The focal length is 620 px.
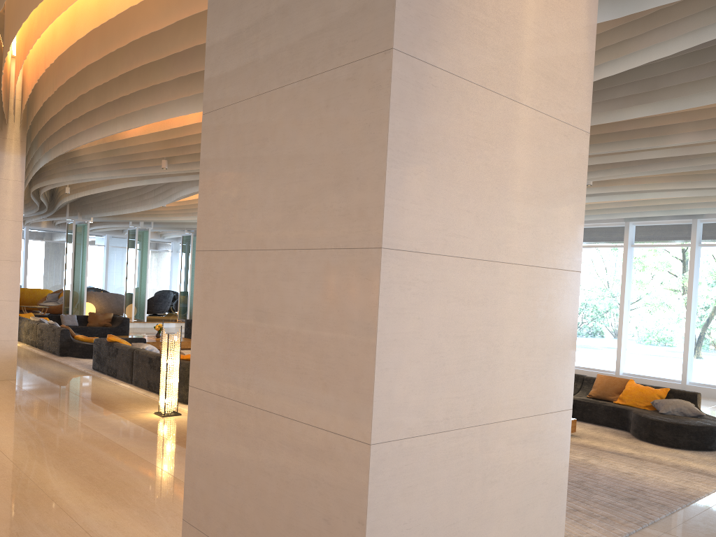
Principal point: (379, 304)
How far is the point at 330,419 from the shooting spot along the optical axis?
6.95 ft

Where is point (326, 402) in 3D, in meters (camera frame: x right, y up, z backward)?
(-0.18, -0.34, -2.13)

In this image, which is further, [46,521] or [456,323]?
[46,521]

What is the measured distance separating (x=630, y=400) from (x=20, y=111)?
10135mm

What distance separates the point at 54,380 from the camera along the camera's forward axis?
9938 millimetres

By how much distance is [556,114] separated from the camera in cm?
260

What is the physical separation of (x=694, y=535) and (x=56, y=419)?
22.2ft

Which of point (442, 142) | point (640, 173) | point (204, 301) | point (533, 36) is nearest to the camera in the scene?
point (442, 142)

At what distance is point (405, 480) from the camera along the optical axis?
2.09m

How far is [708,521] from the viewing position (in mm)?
5086

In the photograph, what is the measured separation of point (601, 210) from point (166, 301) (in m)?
18.0

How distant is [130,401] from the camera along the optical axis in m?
8.66

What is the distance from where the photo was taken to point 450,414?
223 centimetres

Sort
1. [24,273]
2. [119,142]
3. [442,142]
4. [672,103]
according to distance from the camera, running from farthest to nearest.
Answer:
[24,273] → [119,142] → [672,103] → [442,142]

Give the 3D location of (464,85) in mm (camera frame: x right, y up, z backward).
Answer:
(300, 770, -2185)

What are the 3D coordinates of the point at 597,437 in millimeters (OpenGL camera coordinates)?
(2791, -1704, -7939)

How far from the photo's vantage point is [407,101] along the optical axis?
200 centimetres

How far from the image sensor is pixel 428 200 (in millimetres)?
2087

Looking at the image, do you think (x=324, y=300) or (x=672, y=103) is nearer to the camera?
(x=324, y=300)

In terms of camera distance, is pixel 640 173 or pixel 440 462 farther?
pixel 640 173

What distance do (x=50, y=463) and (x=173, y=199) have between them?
9436 mm

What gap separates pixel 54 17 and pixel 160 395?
14.5 ft

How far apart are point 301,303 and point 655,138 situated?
5.97 meters
